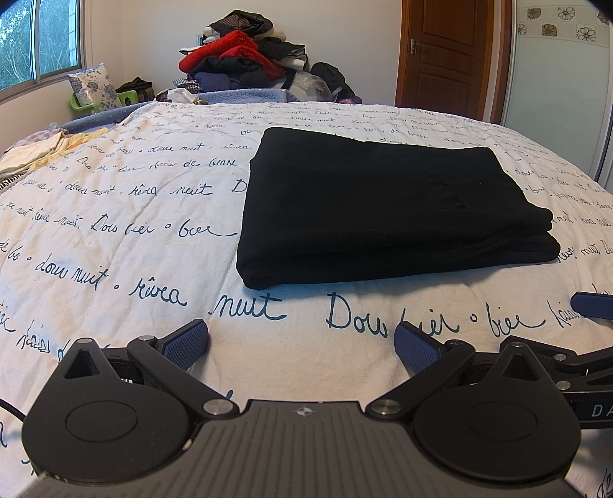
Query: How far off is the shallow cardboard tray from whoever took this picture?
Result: I don't see the shallow cardboard tray anywhere in the frame.
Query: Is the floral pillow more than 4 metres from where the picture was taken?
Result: no
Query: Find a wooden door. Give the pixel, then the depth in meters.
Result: (444, 54), 1.80 metres
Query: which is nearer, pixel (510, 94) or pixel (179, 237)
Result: pixel (179, 237)
